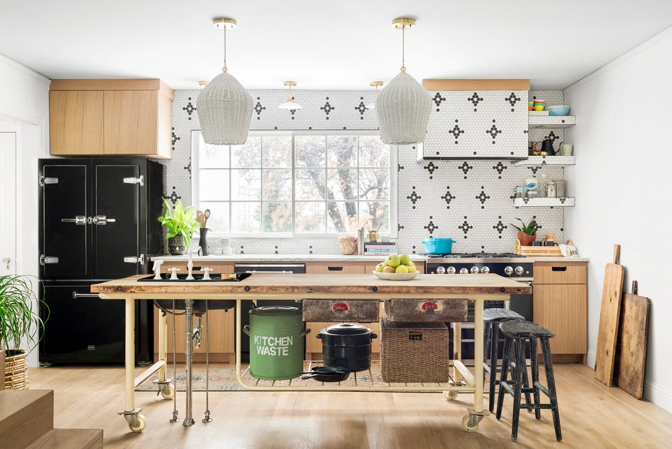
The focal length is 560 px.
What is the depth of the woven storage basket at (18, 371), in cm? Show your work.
Edge pixels: (17, 349), (17, 389)
Real size ≈ 29.4 cm
Apparent size = 389 - 349 = 40 px
Depth = focal length · real size / apparent size = 560 · 29.4 / 40 = 411.6 cm
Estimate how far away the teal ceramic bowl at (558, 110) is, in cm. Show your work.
Edge pixels: (546, 109), (569, 109)
Real size ≈ 22.9 cm
Apparent size = 569 - 546 = 23 px
Depth = focal length · real size / apparent size = 560 · 22.9 / 23 = 557.6 cm
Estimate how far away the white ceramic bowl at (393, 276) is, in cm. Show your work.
Edge pixels: (373, 274), (419, 274)
Real size ≈ 29.5 cm
Apparent size = 419 - 373 = 46 px
Depth = focal length · real size / apparent size = 560 · 29.5 / 46 = 359.1 cm
